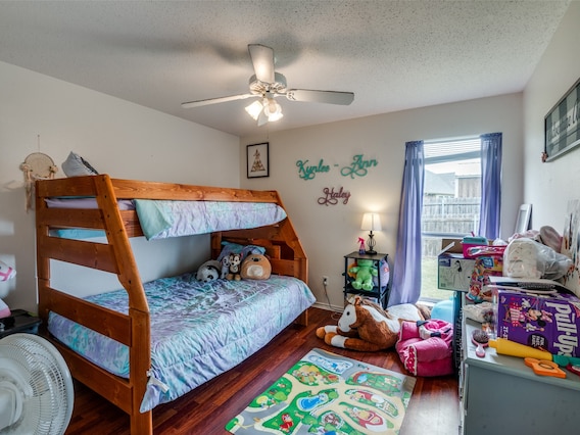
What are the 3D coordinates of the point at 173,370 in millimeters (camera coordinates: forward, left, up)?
(1646, 702, -916)

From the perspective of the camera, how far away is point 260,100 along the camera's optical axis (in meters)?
2.08

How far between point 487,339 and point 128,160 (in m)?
3.18

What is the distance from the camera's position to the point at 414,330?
253 cm

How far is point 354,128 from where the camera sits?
341 cm

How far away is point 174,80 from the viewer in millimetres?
2298

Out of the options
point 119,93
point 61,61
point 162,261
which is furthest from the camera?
point 162,261

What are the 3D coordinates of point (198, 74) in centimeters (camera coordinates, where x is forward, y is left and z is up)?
(219, 73, 114)

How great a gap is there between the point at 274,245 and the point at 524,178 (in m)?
2.61

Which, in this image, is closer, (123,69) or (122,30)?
(122,30)

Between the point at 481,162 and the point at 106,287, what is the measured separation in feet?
12.8

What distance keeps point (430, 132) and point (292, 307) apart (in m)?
2.38

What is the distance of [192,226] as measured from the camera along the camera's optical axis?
208 cm

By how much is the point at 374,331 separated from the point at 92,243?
7.80 ft

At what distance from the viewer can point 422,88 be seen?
2.53 meters

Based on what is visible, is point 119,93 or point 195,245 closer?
point 119,93

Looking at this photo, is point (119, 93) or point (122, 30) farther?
point (119, 93)

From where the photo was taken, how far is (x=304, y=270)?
3176mm

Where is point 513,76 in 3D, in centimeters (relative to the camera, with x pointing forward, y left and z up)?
(231, -184, 116)

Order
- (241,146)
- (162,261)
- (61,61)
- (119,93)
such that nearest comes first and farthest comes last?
(61,61) → (119,93) → (162,261) → (241,146)

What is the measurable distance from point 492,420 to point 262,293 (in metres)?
1.89

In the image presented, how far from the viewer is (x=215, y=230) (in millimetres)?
2319

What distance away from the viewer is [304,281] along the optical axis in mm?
3180
